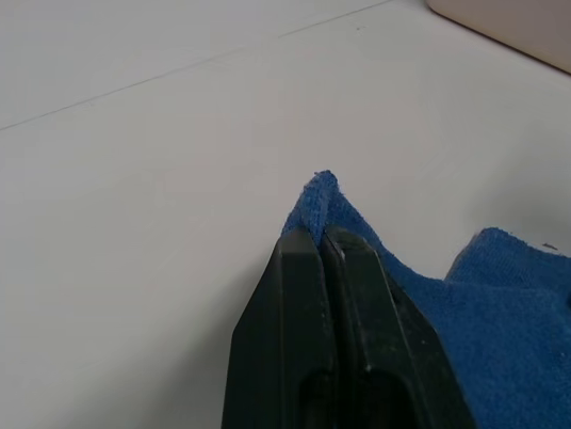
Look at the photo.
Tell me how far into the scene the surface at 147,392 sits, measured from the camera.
134 mm
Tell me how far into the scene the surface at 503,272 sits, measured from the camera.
169 mm
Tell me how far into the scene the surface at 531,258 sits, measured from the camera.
178 mm
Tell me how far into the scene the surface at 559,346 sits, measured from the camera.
127 mm
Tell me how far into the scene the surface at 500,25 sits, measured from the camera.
362 mm
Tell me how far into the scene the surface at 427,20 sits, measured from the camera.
387 mm
